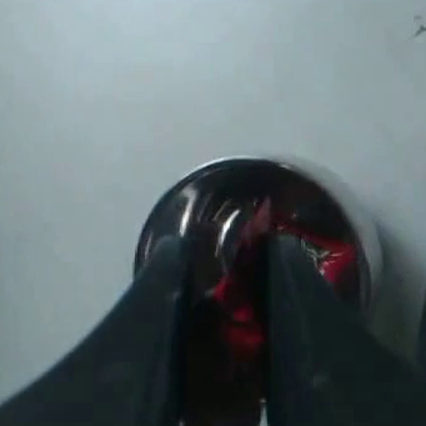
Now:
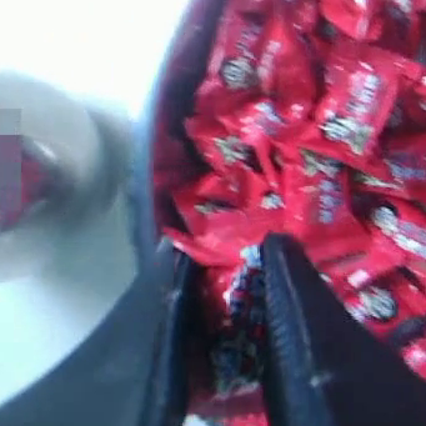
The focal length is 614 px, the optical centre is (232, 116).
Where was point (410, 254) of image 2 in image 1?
out of view
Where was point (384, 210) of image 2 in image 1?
out of view
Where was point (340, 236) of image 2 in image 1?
out of view
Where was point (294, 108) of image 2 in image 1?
out of view
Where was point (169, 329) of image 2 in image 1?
on the gripper
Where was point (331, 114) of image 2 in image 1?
out of view
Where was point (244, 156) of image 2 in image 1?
out of view
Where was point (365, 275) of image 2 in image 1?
out of view
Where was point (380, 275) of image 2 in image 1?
out of view
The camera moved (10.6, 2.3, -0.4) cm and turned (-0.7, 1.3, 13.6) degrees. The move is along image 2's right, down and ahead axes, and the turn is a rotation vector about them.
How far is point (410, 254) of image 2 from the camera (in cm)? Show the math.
Match in image 1: out of view, so can't triangulate
Estimated depth ≈ 20.0 cm
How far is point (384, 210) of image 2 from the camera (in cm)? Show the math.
Match in image 1: out of view, so can't triangulate
Estimated depth ≈ 21.0 cm
